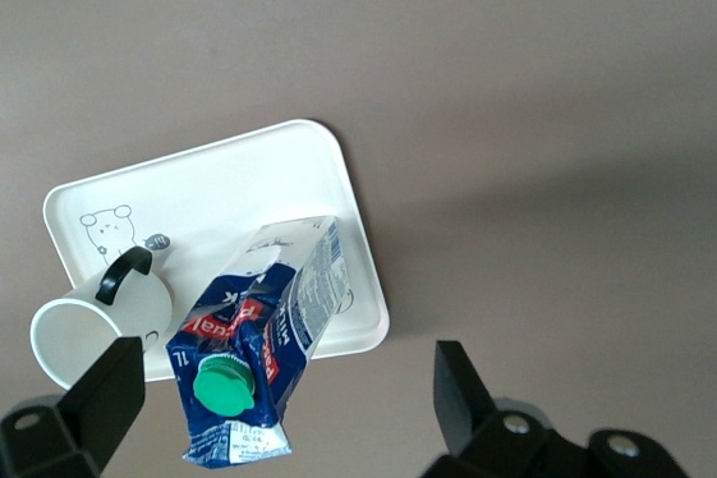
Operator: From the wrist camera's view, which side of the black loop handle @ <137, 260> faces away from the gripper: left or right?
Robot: Left.
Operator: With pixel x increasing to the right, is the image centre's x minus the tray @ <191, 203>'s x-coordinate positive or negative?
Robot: Positive.
